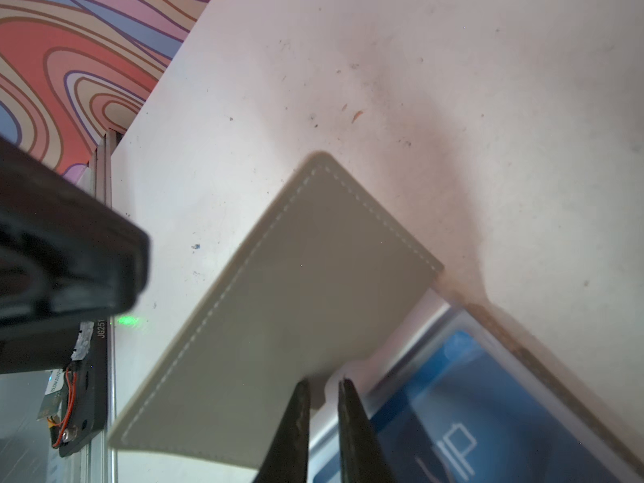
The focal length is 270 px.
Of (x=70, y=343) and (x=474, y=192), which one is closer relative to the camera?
(x=474, y=192)

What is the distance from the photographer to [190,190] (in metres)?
0.246

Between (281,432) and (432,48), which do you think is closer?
(281,432)

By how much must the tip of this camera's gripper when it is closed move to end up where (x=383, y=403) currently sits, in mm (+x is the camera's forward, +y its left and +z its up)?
(7, -24, -7)

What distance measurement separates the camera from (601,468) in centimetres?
7.1

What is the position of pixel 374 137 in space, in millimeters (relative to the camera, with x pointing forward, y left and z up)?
(147, -29, 53)

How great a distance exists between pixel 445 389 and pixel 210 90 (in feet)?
0.990

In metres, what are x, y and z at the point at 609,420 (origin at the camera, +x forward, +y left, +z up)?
(0.079, -0.085, -0.049)

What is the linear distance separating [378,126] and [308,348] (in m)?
0.114

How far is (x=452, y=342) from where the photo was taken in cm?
9.4

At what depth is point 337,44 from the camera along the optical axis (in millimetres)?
182

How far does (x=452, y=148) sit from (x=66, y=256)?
0.134 metres

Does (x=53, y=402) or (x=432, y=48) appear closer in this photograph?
(x=432, y=48)

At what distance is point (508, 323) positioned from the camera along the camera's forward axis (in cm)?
9.7

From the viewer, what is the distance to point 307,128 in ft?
0.587

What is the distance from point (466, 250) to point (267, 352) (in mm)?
84

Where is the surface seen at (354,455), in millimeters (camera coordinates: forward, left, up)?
(62, -7, -46)

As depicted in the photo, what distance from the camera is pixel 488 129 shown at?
0.376 feet

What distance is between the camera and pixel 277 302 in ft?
0.260

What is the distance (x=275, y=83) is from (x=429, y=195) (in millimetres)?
157

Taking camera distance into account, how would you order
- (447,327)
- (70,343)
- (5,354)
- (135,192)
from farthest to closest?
(135,192)
(70,343)
(5,354)
(447,327)

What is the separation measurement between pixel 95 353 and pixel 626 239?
37.1cm

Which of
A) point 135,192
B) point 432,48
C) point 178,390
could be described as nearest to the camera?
point 178,390

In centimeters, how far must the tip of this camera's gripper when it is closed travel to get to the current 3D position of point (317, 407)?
1.6

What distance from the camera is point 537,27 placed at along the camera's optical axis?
0.113m

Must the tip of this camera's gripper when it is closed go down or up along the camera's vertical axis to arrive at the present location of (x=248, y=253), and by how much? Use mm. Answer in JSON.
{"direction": "up", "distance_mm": 47}

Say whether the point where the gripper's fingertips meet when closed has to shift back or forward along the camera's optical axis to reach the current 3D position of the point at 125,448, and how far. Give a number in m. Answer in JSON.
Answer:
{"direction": "back", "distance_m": 0.020}
